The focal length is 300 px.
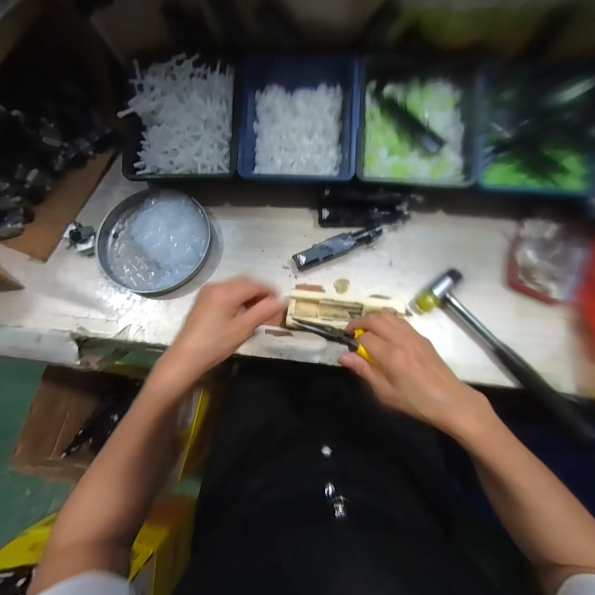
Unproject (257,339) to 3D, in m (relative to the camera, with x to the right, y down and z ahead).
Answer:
(-0.050, 0.052, 0.369)

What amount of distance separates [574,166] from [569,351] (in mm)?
229

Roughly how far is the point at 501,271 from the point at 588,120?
204 millimetres

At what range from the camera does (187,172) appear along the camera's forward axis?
1.267 ft

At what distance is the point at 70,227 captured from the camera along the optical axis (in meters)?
0.40

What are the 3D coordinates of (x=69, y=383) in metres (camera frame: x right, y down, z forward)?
(-0.512, 0.193, 0.671)

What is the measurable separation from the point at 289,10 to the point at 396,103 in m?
0.17

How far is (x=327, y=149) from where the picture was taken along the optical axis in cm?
40.5

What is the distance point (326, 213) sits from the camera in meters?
0.39

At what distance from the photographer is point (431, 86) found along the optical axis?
1.304 feet

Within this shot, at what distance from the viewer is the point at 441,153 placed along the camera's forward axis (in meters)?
0.38

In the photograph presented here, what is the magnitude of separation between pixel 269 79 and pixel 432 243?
0.31m

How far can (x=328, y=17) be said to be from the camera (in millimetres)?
357

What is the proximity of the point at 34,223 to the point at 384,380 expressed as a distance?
507 mm

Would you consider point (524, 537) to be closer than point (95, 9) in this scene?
Yes

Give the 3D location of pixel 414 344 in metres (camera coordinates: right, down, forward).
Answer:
(0.103, 0.042, 0.263)

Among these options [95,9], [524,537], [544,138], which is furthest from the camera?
[544,138]

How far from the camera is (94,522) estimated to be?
0.24m

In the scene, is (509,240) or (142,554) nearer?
(509,240)

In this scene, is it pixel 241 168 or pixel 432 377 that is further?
pixel 241 168

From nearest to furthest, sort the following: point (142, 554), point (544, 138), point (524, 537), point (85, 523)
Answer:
point (85, 523)
point (524, 537)
point (544, 138)
point (142, 554)

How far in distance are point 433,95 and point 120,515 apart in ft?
1.90

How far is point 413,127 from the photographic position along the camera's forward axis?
398mm
